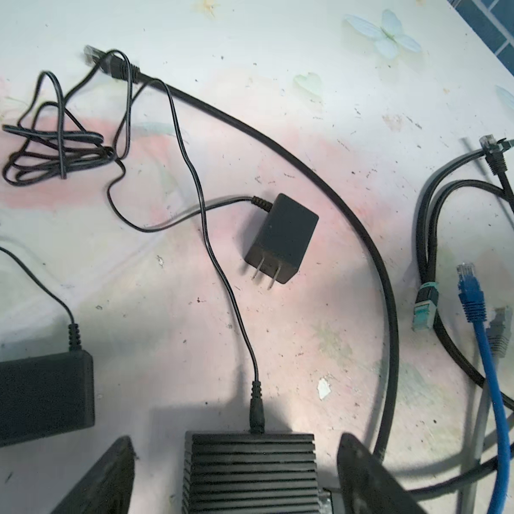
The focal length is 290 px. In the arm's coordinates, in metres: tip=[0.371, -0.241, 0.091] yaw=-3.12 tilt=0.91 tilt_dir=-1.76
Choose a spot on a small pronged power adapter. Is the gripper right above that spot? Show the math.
Small pronged power adapter: pixel (280, 237)
Where the gripper would land: (202, 438)
Offset right in the picture ≈ 0.049 m
Offset up in the picture ≈ 0.112 m
Picture right, in the arm's axes = (cos(yaw), sin(yaw)) = (cos(-3.12), sin(-3.12)) = (-1.000, -0.022)
Picture up, in the arm's axes = (-sin(yaw), cos(yaw)) = (0.022, -1.000)
Move = offset right × picture right + offset up × picture up = 0.049 × (-1.000, -0.022) + 0.112 × (0.022, -1.000) = (-0.047, -0.113) m
New position = tip + move = (0.371, -0.241) + (-0.047, -0.113) = (0.324, -0.354) m
Distance to move = √((-0.047)² + (-0.113)²) = 0.122 m
Lined up (within 0.02 m)? 0.122 ≥ 0.02, so no
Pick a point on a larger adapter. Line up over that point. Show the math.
Larger adapter: pixel (27, 400)
Where the gripper would land: (202, 438)
Offset right in the picture ≈ -0.081 m
Offset up in the picture ≈ 0.016 m
Picture right, in the arm's axes = (cos(yaw), sin(yaw)) = (cos(-3.12), sin(-3.12)) = (-1.000, -0.022)
Picture up, in the arm's axes = (-sin(yaw), cos(yaw)) = (0.022, -1.000)
Move = offset right × picture right + offset up × picture up = -0.081 × (-1.000, -0.022) + 0.016 × (0.022, -1.000) = (0.081, -0.014) m
New position = tip + move = (0.371, -0.241) + (0.081, -0.014) = (0.452, -0.255) m
Distance to move = √(0.081² + (-0.014)²) = 0.082 m
Already lined up (within 0.02 m)? 0.082 ≥ 0.02, so no
